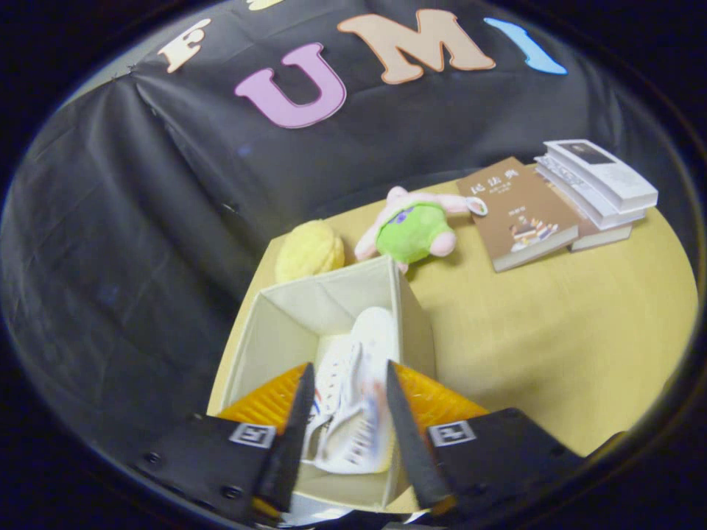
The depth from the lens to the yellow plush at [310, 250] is 48.7 centimeters.
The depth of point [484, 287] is 34.6 centimeters.
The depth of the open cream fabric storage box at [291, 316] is 35.1 centimeters.
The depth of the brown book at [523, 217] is 33.0 centimeters.
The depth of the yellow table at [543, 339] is 24.7 centimeters.
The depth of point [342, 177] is 74.6 centimeters.
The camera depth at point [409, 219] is 37.4 centimeters.
